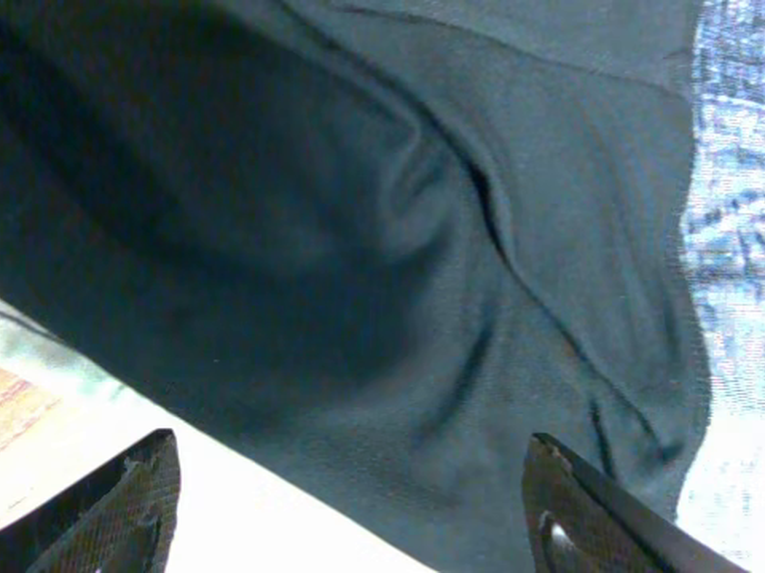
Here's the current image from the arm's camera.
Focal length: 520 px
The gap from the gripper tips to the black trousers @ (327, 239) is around 2.6 in.
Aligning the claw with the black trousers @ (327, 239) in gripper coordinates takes 0.3 in to the left and 0.9 in up.
